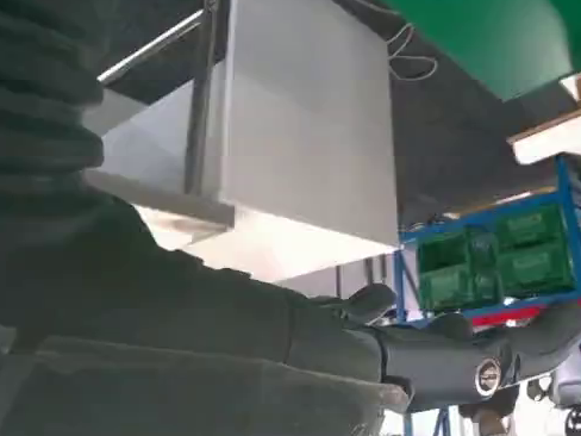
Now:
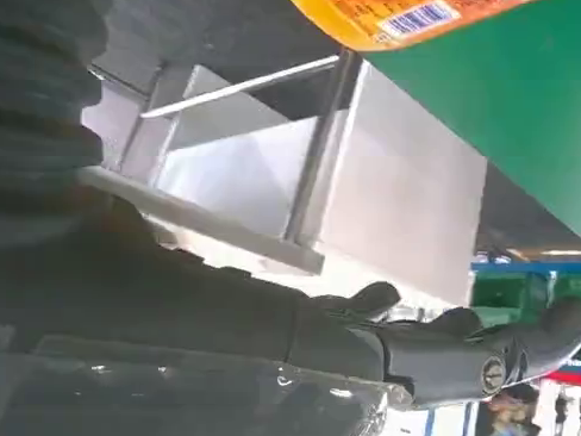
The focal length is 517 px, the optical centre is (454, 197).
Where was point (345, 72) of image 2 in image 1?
[214, 20]
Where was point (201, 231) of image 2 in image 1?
hidden
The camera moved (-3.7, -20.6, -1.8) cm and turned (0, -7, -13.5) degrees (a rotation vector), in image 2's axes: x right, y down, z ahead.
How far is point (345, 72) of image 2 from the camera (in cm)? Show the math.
In image 1: (214, 20)
Lens distortion: small
Corrected for the turn = (214, 20) rotated by (0, 7, 13.5) degrees = (331, -14)
Shift in y = -14 - 72 = -86 px
Pixels from centre = -14 - 197 = -211 px
Depth = (focal length * move down - pixels from centre * move ahead) / shift = (517 * (-20.6) - (-211) * (-1.8)) / (-86) = (-10650.2 - 379.8) / (-86) = -11030 / (-86) = 128.3 cm
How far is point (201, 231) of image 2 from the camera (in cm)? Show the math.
In image 1: hidden, so can't triangulate
Estimated depth: about 90.8 cm
